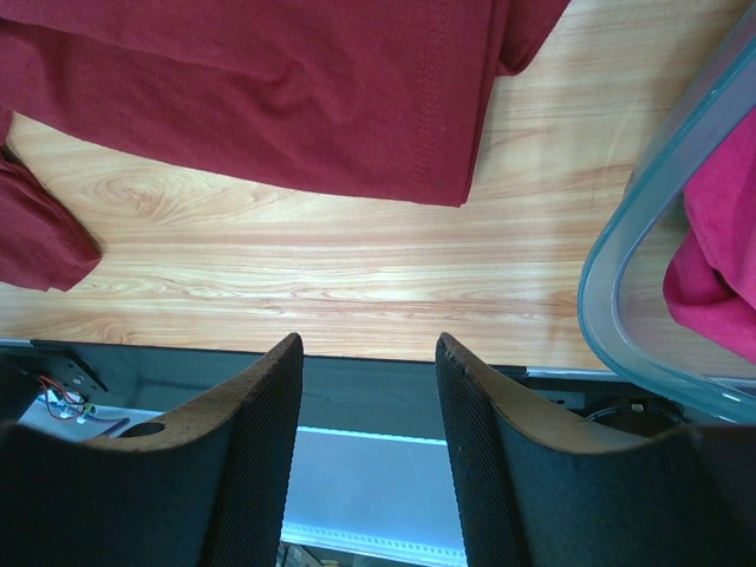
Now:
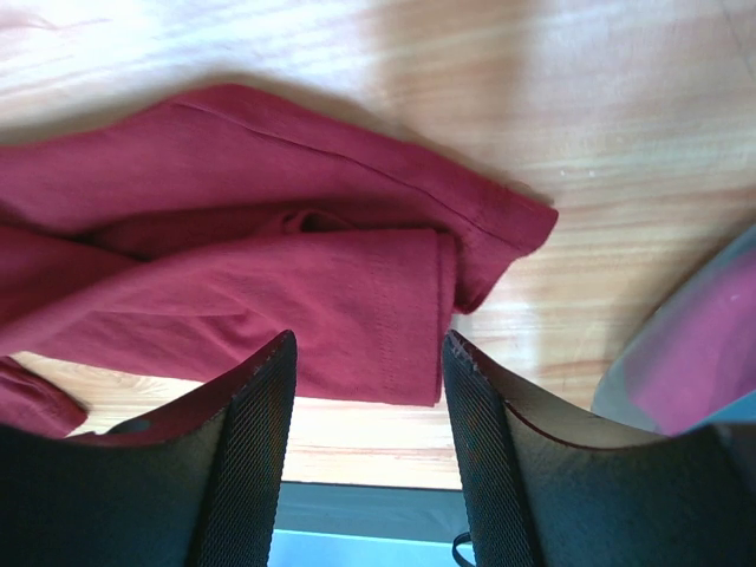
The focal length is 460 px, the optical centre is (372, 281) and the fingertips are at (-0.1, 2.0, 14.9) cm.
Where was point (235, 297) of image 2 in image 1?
[280, 37]
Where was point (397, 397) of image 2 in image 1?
[426, 188]
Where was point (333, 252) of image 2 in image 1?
out of view
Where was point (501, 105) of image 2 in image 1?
out of view
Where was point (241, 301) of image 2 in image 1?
[285, 45]
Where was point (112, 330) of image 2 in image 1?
[146, 95]
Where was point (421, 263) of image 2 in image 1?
out of view
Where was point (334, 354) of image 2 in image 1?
[370, 126]
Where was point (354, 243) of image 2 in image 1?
out of view
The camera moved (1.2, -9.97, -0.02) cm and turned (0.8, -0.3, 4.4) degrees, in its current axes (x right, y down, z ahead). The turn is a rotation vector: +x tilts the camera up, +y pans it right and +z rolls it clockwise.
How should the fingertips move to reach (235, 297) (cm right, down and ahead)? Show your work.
In image 1: (280, 37)
Lens distortion: small
Without the rotation = (280, 37) rotated by (-0.8, 0.3, -4.4) degrees = (265, 53)
Shift in y = 53 − 297 = -244 px
Pixels from centre = 53 − 281 = -228 px
Depth = (focal length × move down − pixels from centre × move ahead) / shift = (460 × (-9.97) − (-228) × (-0.02)) / (-244) = (-4586.2 − 4.56) / (-244) = -4590.76 / (-244) = 18.8 cm
Right of the camera = (x − centre x) × depth / focal length = (235 − 372) × 18.8 / 460 = -5.6 cm
Down from the camera = (y − centre y) × depth / focal length = (297 − 281) × 18.8 / 460 = 0.7 cm
From the fingertips = (right, down, depth) − fingertips = (-5.6, 0.7, 18.8) − (-0.1, 2.0, 14.9) = (-5.5, -1.3, 3.9) cm
Between the fingers? no
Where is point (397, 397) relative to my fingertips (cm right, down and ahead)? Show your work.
In image 1: (426, 188)
Lens distortion: small
Without the rotation = (426, 188) rotated by (-0.8, 0.3, -4.4) degrees = (421, 191)
Shift in y = 191 − 397 = -206 px
Pixels from centre = 191 − 281 = -90 px
Depth = (focal length × move down − pixels from centre × move ahead) / shift = (460 × (-9.97) − (-90) × (-0.02)) / (-206) = (-4586.2 − 1.8) / (-206) = -4588 / (-206) = 22.3 cm
Right of the camera = (x − centre x) × depth / focal length = (397 − 372) × 22.3 / 460 = 1.2 cm
Down from the camera = (y − centre y) × depth / focal length = (397 − 281) × 22.3 / 460 = 5.6 cm
From the fingertips = (right, down, depth) − fingertips = (1.2, 5.6, 22.3) − (-0.1, 2.0, 14.9) = (1.3, 3.6, 7.4) cm
Between the fingers? no
